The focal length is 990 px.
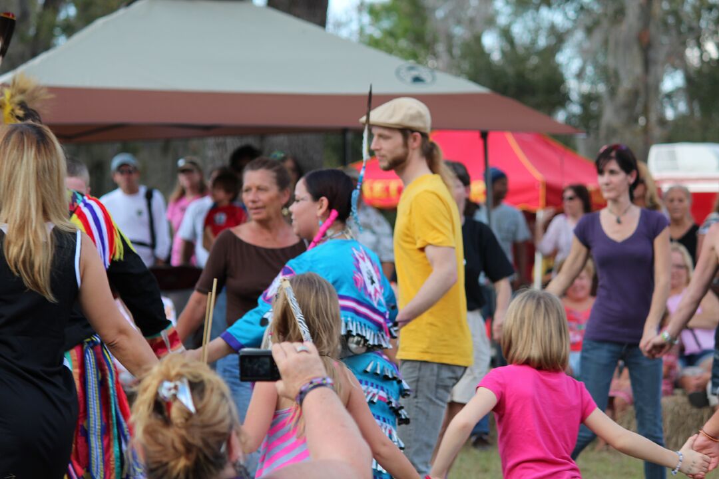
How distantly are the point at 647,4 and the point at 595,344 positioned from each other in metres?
14.3

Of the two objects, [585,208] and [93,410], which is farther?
[585,208]

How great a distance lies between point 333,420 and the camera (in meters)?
2.29

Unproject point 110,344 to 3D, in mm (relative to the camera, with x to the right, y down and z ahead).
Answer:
(-804, 339, 3197)

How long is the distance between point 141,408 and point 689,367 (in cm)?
676

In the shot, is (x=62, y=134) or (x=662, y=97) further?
(x=662, y=97)

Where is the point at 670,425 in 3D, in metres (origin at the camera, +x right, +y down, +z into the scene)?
(2.32, 1.39, 7.37)

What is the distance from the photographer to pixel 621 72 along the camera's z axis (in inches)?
983

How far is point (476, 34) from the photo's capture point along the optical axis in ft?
110

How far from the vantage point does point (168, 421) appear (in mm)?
2037

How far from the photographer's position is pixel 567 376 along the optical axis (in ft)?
12.4

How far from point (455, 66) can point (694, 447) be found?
30.8 metres

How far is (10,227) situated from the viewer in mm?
2891

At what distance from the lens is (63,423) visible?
297 centimetres

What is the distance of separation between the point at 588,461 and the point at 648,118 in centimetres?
1347

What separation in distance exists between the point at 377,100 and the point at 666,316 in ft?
9.19

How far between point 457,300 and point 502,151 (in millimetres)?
11337

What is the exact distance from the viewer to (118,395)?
11.4ft

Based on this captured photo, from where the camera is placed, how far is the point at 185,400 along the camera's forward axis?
6.62 feet

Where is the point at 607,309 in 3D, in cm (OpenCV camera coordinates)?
(138, 39, 548)

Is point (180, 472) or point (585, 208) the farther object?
point (585, 208)

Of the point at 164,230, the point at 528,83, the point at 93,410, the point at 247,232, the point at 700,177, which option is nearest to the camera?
the point at 93,410

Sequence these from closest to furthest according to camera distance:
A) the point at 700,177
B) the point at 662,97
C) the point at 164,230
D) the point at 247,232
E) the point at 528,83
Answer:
the point at 247,232, the point at 164,230, the point at 700,177, the point at 528,83, the point at 662,97
